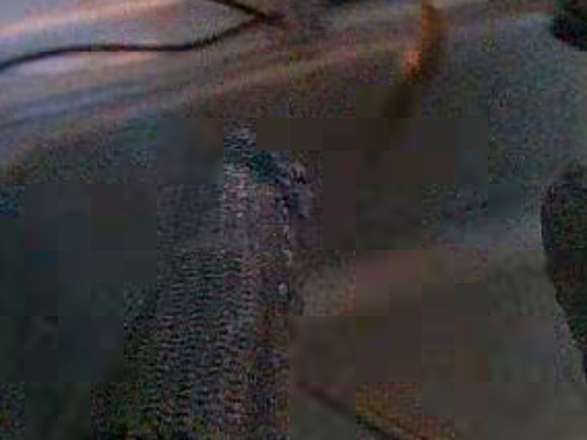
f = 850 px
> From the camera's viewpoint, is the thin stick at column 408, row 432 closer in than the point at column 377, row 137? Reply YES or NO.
YES
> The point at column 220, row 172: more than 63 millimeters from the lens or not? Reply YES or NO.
YES
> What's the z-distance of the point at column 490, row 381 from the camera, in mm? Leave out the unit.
496
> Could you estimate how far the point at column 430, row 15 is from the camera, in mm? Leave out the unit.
553
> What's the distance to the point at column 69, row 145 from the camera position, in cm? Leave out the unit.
45.2
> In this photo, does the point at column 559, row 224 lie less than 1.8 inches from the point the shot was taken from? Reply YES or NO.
NO
